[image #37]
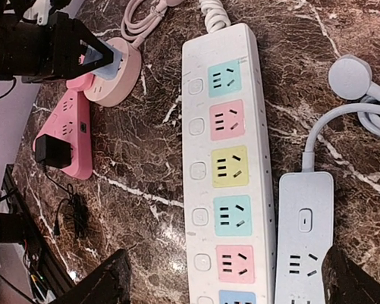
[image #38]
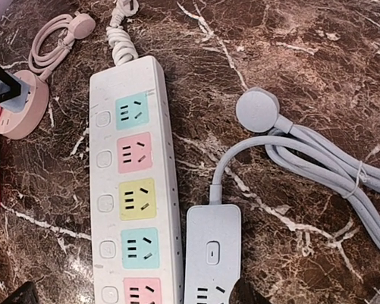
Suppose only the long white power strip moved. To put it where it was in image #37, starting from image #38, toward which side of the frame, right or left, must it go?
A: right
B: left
A
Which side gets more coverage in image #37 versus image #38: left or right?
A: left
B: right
A
